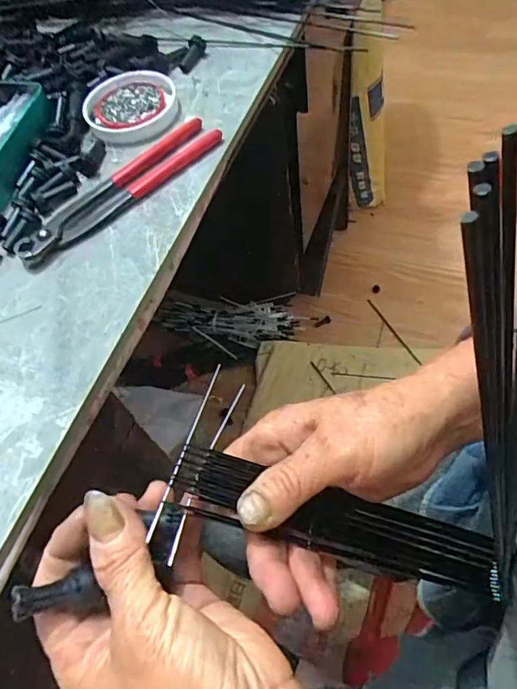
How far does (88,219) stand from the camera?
0.42m

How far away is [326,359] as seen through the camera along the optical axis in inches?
47.31

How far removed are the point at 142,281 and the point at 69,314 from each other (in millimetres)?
60

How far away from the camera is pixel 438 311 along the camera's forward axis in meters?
1.25

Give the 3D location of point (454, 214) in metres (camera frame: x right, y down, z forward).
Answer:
(0.562, -0.372, 1.418)

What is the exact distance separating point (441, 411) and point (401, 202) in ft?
4.42

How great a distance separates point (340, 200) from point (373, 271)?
22.4cm

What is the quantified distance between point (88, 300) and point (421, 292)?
1.07 m

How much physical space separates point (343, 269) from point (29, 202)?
103.8cm

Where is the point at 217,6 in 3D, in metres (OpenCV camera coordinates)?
(-0.047, -0.388, 0.567)

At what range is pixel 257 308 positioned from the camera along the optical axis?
1218 millimetres

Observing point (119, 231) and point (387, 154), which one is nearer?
point (119, 231)

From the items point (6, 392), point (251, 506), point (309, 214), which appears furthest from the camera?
point (309, 214)

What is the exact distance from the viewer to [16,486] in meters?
0.31

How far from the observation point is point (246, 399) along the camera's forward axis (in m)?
1.19

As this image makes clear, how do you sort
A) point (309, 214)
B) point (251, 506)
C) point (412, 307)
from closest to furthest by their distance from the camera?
point (251, 506), point (412, 307), point (309, 214)

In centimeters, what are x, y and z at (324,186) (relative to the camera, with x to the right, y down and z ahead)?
(21.0, -50.4, 157.6)

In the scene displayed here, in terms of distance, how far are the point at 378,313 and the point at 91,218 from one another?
37.70 inches

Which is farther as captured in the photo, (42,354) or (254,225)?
(254,225)

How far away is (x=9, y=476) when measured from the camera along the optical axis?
1.020 ft

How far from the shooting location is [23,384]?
0.34 m

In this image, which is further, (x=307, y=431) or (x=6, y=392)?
(x=6, y=392)

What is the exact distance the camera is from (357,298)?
1.31 m
